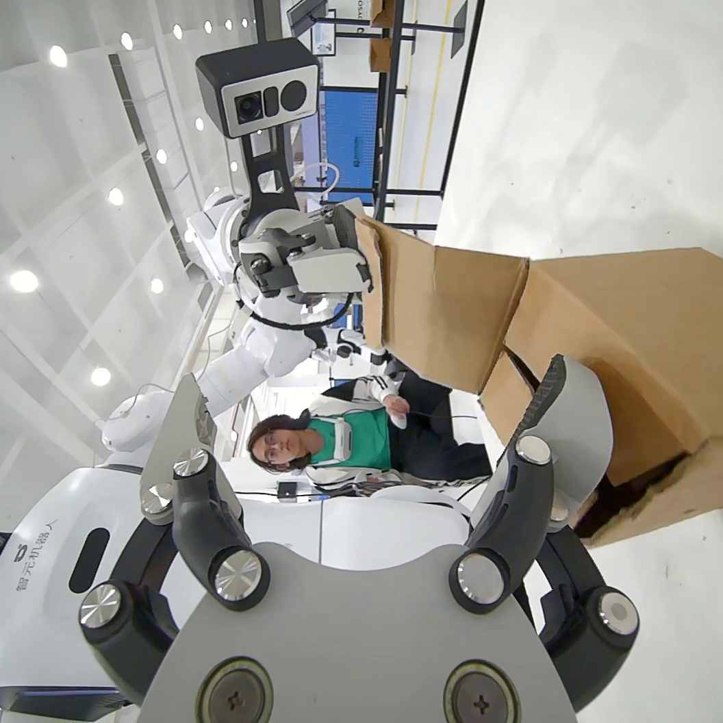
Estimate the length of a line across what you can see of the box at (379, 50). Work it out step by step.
True size ≈ 9.6 cm
Endpoints: (379, 71), (380, 37)
Size in pixels = √((380 - 379)² + (71 - 37)²) = 34 px
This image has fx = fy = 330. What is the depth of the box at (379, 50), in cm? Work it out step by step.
Distance = focal length × true size / size in pixels = 330 × 9.6 / 34 = 93.2 cm
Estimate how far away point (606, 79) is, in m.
0.18
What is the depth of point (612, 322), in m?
0.09
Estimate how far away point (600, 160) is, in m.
0.19
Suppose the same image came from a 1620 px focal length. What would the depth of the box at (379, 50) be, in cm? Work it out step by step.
Distance = focal length × true size / size in pixels = 1620 × 9.6 / 34 = 457.4 cm
